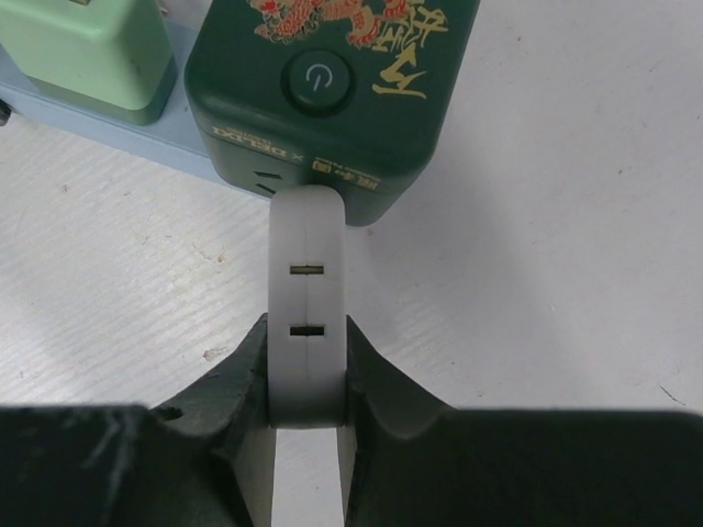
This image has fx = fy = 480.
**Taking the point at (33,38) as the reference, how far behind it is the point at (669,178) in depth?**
8.2 cm

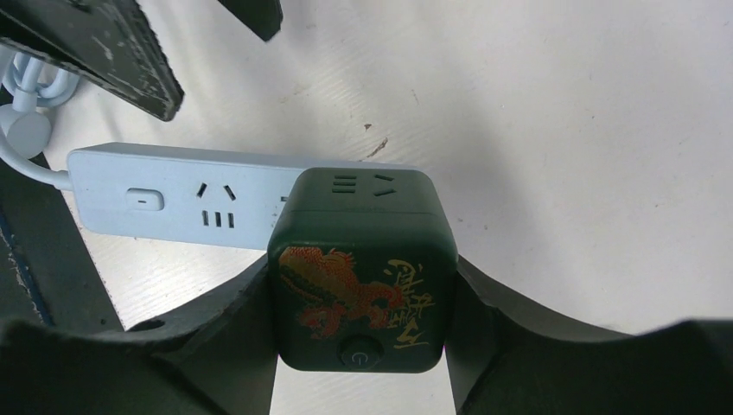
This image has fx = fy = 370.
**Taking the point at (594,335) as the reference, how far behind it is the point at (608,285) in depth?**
16.2 cm

